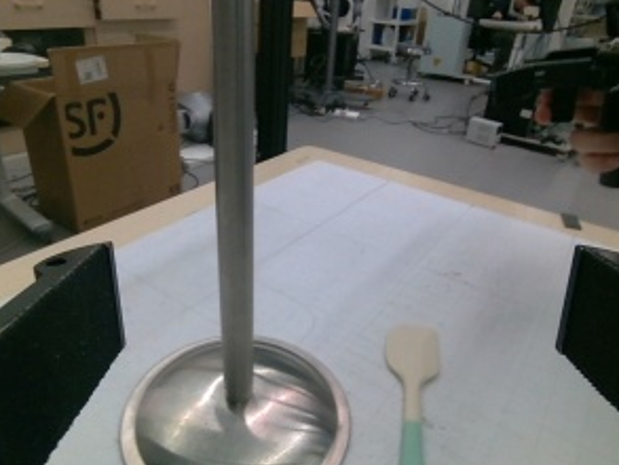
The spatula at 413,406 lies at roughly 326 millimetres from the camera.
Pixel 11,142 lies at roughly 2136 millimetres from the camera.
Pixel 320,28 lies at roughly 3571 millimetres from the camera.
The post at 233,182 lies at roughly 220 millimetres from the camera.
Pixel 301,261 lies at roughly 489 millimetres from the camera.
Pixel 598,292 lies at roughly 82 millimetres from the camera.
